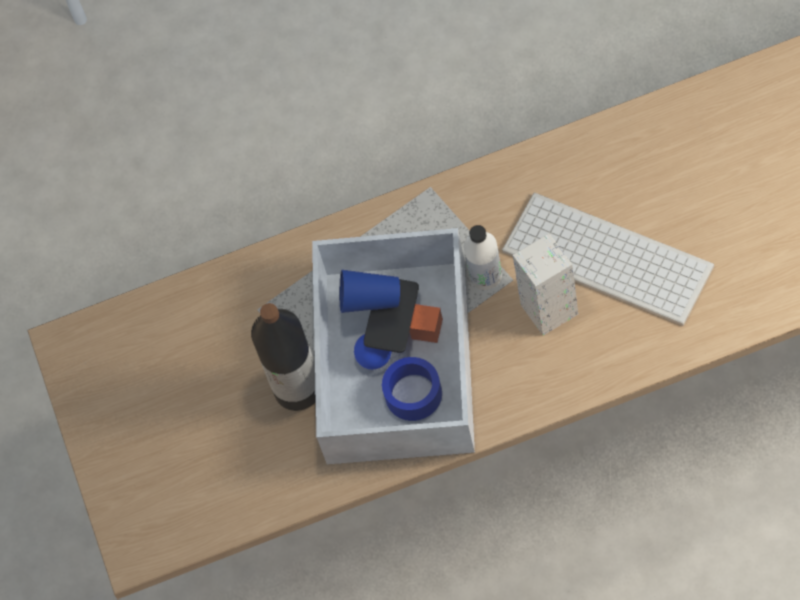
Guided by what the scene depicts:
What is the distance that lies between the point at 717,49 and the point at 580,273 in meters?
1.10

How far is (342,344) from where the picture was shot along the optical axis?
4.36 m

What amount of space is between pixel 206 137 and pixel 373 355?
3.924ft

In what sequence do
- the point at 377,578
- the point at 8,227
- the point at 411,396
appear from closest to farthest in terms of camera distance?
the point at 411,396 < the point at 377,578 < the point at 8,227

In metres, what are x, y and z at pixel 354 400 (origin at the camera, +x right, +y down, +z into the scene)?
(-0.080, 0.178, 4.310)

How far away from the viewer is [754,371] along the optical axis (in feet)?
16.14

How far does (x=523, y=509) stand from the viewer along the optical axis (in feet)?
15.90

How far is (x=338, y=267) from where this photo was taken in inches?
173.40

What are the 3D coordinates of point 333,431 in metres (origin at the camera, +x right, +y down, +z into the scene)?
(-0.113, 0.224, 4.160)

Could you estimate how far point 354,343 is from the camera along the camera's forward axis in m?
4.36

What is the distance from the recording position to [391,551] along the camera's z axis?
483.9 centimetres

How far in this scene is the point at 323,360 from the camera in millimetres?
4270

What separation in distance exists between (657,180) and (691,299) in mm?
257

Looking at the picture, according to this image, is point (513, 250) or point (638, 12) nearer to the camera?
point (513, 250)

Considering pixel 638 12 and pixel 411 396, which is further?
pixel 638 12

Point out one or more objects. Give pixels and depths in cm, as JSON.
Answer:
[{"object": "box", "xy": [546, 284], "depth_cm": 417.2}, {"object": "phone", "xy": [392, 321], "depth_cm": 429.3}]

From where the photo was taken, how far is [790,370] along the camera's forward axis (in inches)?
193.34

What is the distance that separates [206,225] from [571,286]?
48.33 inches
